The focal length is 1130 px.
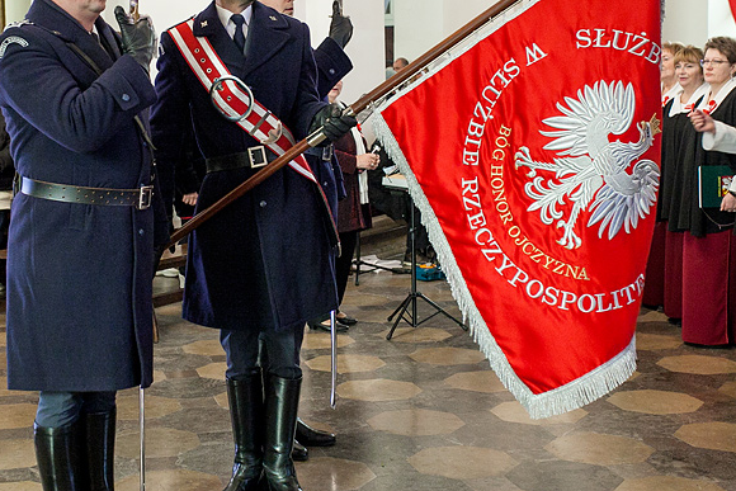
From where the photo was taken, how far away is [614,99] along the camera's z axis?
3.20 metres

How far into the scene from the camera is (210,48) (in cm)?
333

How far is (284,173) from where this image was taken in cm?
341

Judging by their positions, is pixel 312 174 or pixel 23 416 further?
pixel 23 416

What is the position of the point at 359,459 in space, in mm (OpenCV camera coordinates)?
(-31, 738, 3972)

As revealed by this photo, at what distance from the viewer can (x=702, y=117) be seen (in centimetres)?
501

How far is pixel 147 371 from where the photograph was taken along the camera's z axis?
298 cm

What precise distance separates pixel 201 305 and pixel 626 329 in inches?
49.4

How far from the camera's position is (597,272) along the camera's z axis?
324 cm

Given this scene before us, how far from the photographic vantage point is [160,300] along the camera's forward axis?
6265mm

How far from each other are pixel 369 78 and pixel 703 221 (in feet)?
8.20

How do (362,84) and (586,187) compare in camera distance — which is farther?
(362,84)

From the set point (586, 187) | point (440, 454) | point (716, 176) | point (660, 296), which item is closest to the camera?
point (586, 187)

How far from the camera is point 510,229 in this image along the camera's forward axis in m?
3.26

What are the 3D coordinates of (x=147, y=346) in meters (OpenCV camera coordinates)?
(-0.58, 0.27, 2.97)

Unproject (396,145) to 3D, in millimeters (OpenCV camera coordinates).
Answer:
(84, -297, 3356)

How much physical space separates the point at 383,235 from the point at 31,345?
6459 millimetres

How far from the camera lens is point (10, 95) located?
2748 mm

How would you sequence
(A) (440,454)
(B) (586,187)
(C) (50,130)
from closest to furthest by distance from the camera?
(C) (50,130), (B) (586,187), (A) (440,454)

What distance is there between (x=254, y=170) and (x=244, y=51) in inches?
14.4

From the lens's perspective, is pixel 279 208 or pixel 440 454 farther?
pixel 440 454

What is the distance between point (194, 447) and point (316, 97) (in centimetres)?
137

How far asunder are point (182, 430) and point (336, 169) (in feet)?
4.05
